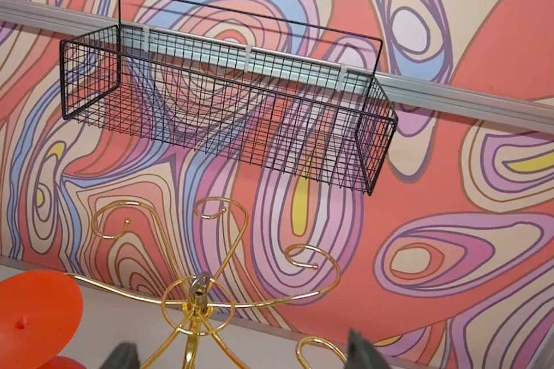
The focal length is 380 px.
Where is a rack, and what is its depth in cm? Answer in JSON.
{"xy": [290, 113], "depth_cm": 61.0}
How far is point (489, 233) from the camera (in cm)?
61.9
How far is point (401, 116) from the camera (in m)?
0.583
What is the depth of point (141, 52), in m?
0.606
